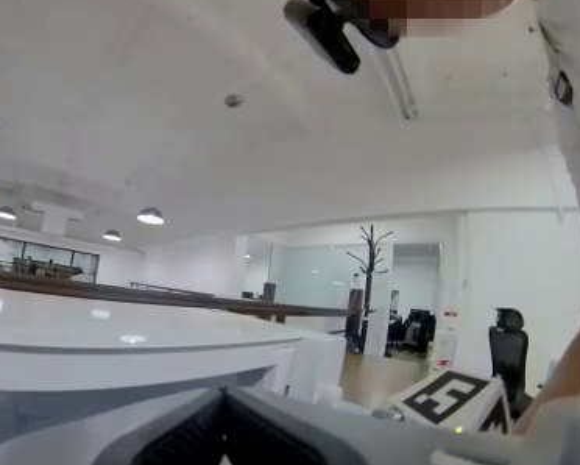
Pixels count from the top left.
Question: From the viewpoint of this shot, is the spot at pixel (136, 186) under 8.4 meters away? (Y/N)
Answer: Y.

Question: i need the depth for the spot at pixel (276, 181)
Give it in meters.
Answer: 4.13 meters.

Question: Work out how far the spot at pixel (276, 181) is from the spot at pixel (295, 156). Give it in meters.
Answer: 0.52 meters.

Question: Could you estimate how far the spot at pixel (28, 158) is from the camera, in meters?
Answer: 3.12 meters.

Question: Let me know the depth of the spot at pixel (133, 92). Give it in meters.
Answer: 2.76 meters.

